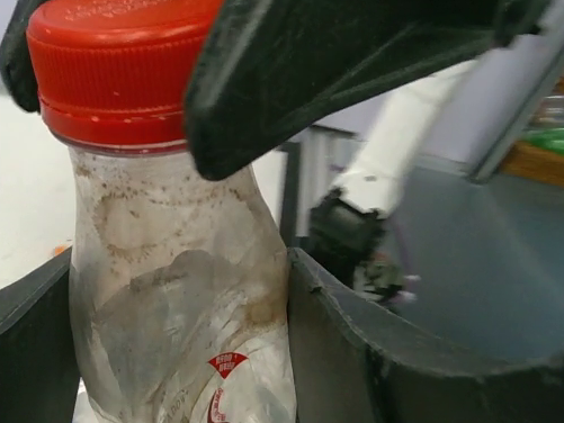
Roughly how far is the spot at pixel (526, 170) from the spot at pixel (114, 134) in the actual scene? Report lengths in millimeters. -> about 923 mm
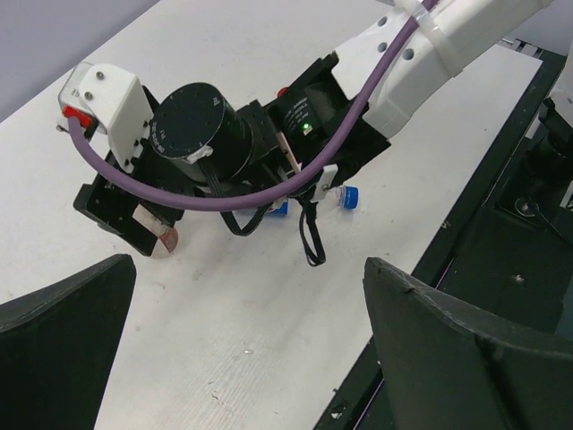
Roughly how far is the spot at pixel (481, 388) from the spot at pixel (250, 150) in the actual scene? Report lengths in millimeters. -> about 217 mm
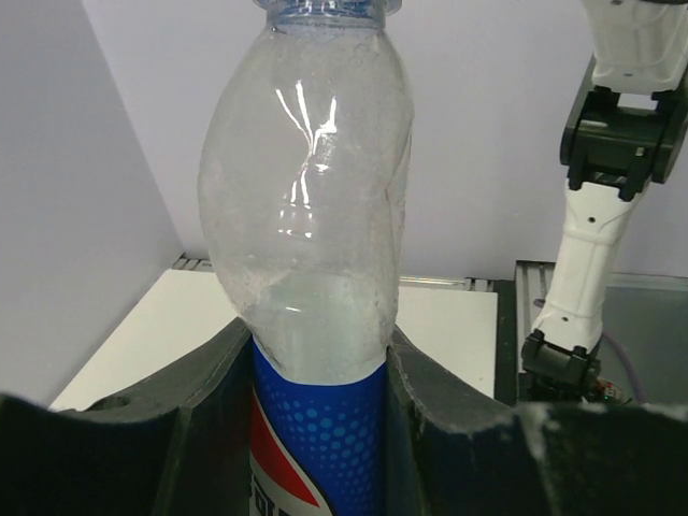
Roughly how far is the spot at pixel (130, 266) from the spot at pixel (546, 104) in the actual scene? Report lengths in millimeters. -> about 807 mm
